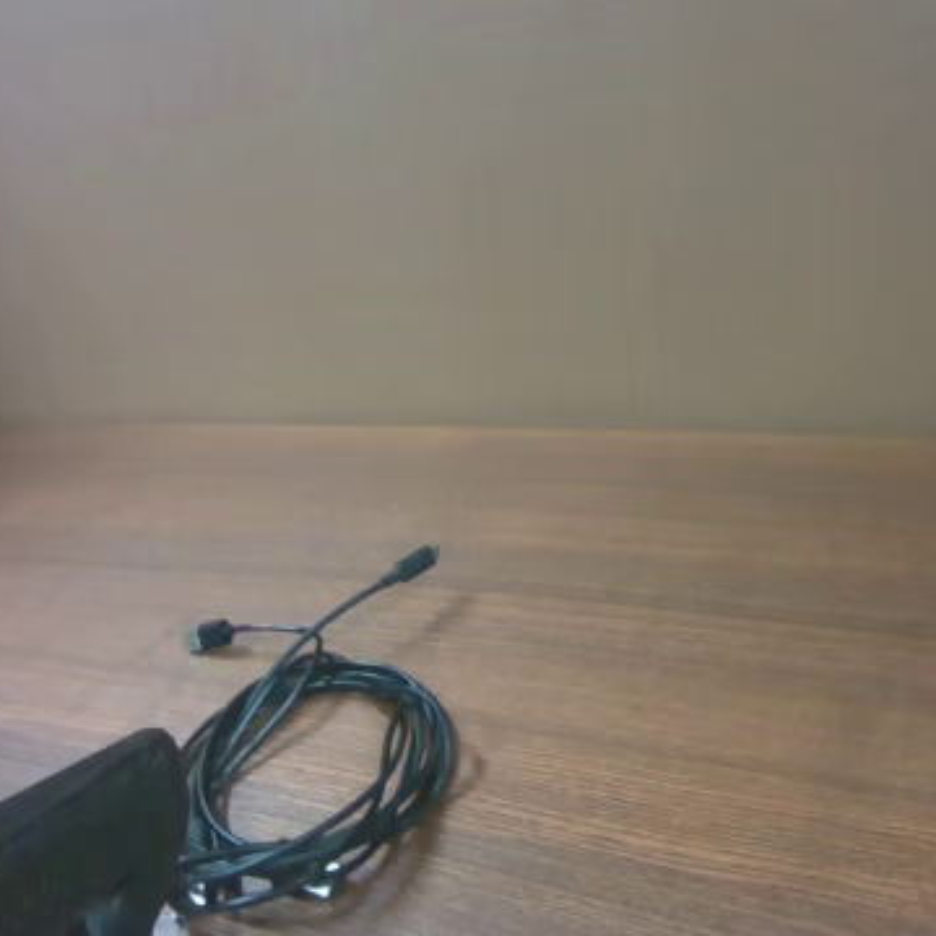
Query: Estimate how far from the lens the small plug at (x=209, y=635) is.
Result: 45.2 centimetres.
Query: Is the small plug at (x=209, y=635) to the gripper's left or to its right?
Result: Left.
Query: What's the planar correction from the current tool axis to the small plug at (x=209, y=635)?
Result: Left 21.1 centimetres, down 20.0 centimetres.
